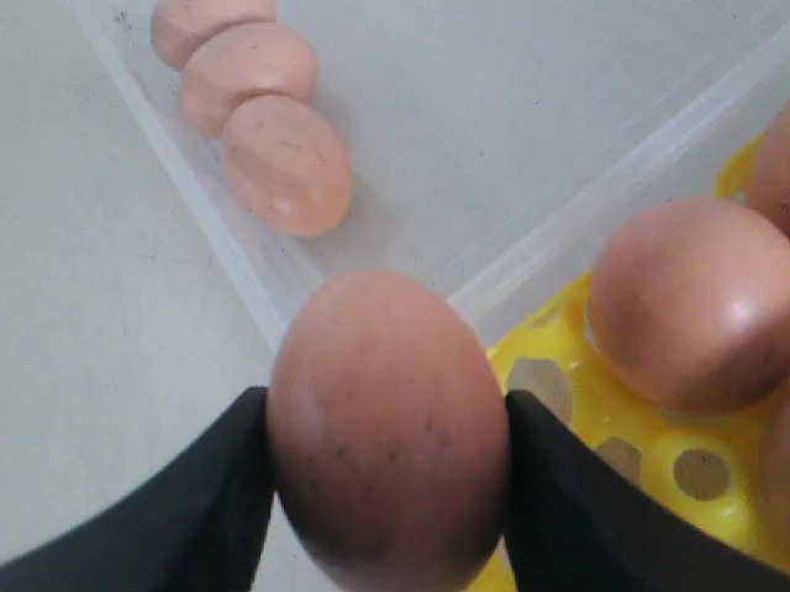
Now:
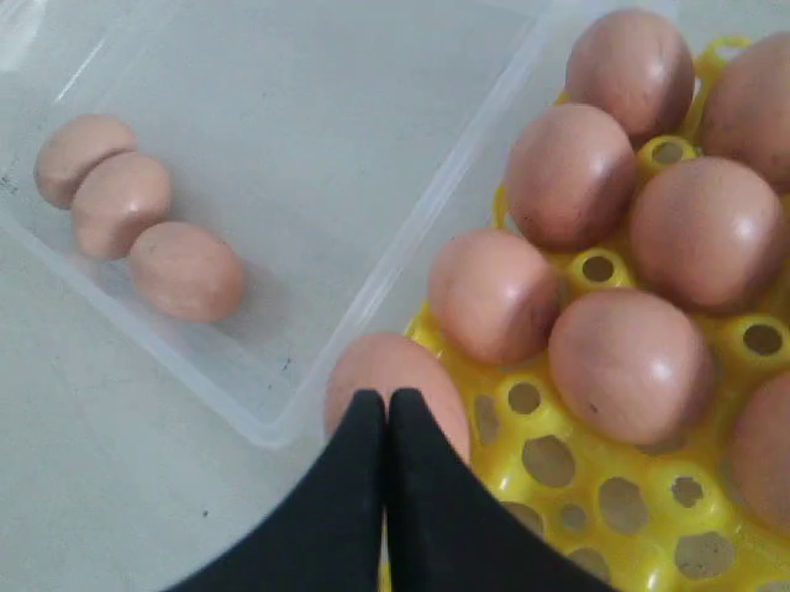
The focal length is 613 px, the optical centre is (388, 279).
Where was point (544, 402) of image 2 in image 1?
[731, 489]
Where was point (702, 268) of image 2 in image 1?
out of view
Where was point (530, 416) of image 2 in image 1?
[700, 500]
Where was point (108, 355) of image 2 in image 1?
[167, 229]
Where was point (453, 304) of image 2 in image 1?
[637, 300]
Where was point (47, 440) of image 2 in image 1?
[78, 300]
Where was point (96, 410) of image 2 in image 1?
[138, 284]
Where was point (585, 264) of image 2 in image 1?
out of view
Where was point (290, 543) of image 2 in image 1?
on the gripper
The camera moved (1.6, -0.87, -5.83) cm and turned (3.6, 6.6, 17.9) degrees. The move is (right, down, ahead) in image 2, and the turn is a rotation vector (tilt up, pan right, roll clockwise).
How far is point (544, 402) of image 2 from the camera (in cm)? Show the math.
Match in image 1: (731, 489)
Lens distortion: small
Without the rotation = (731, 489) rotated by (-3.6, -6.6, -17.9) degrees = (700, 417)
Shift in x = 700 - 544 = 156 px
Pixels from centre = 700 - 388 = 312 px
Depth = (focal length × move right - pixels from centre × move ahead) / shift = (613 × 1.6 - 312 × (-5.83)) / 156 = (980.8 - (-1818.96)) / 156 = 2799.76 / 156 = 17.9 cm
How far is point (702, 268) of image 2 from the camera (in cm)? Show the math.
Match in image 1: out of view, so can't triangulate
Estimated depth ≈ 17.8 cm
